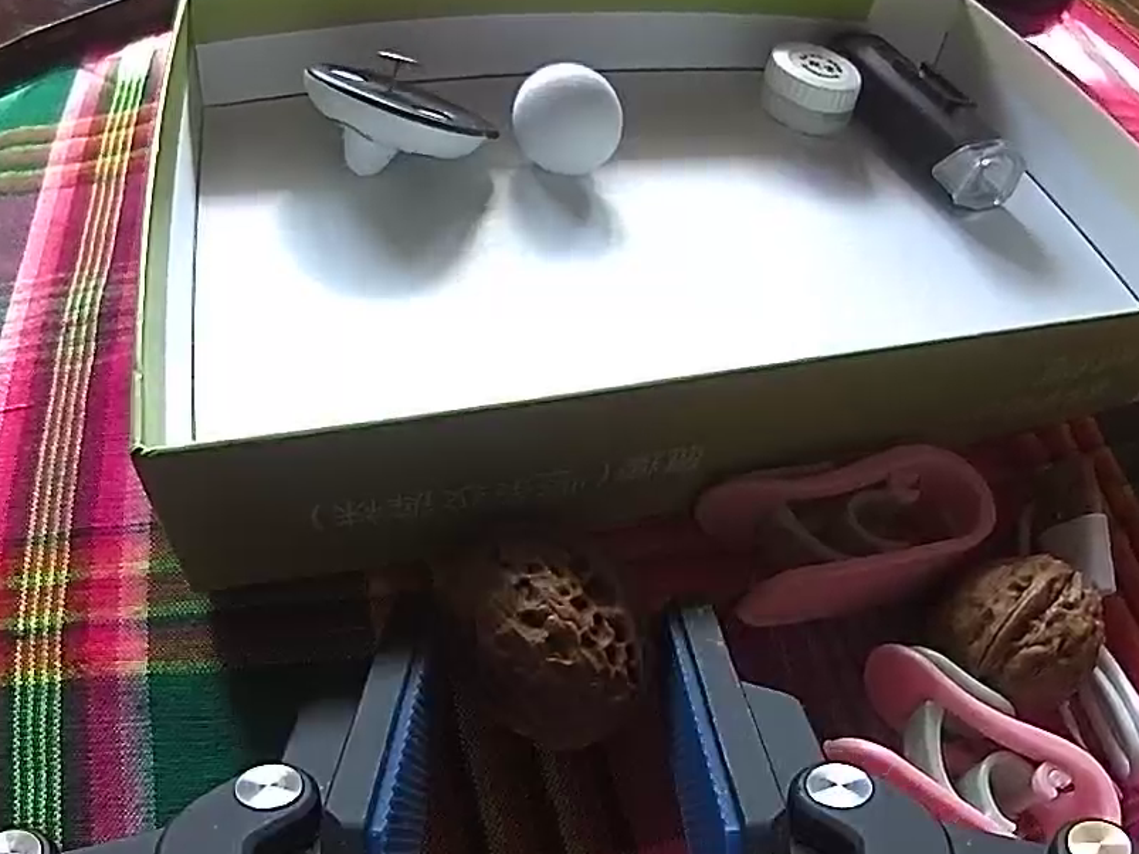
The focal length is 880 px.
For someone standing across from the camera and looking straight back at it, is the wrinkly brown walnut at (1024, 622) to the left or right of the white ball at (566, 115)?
left

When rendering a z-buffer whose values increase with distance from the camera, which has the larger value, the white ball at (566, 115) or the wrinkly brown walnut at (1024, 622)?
the white ball

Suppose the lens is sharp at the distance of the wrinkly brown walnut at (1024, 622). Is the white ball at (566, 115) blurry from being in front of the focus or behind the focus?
behind the focus

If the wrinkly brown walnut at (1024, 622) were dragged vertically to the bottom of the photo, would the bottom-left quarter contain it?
no

